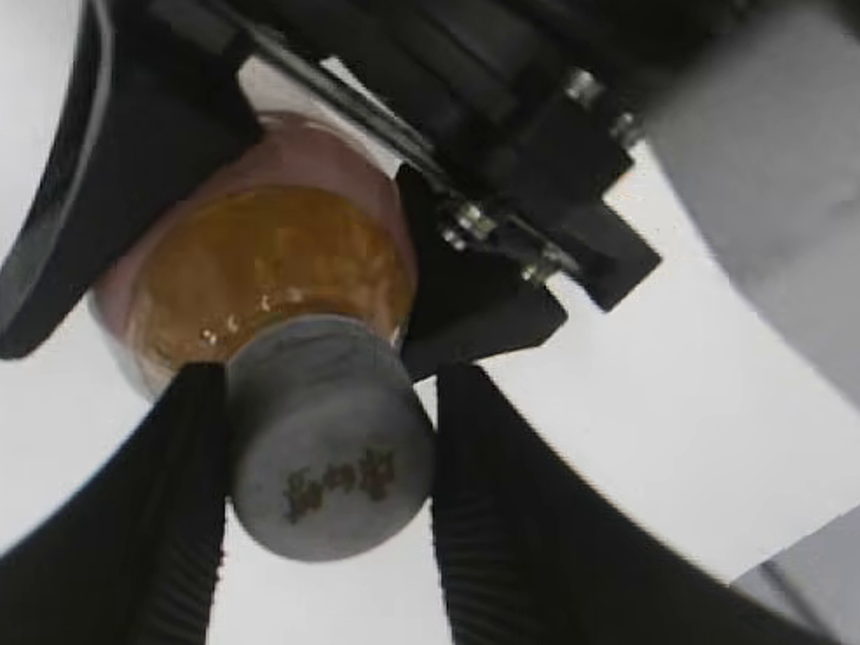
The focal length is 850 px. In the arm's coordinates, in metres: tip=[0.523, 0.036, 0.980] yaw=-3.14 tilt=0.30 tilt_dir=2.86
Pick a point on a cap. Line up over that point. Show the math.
Cap: pixel (330, 443)
Spot straight below the gripper: (334, 431)
Error right in the image ≈ -0.005 m
Error up in the image ≈ 0.010 m
Image right, in the arm's axes = (cos(yaw), sin(yaw)) = (cos(-3.14), sin(-3.14)) = (-1.000, -0.002)
Image up, in the arm's axes = (-sin(yaw), cos(yaw)) = (0.002, -1.000)
Move = error right * image right + error up * image up = -0.005 * (-1.000, -0.002) + 0.010 * (0.002, -1.000) = (0.005, -0.010) m
Goal = tip + move = (0.523, 0.036) + (0.005, -0.010) = (0.528, 0.026) m
Length of the move = sqrt(0.005^2 + (-0.010)^2) = 0.011 m
Lined up before moving (within 0.02 m)? 0.011 < 0.02, so yes
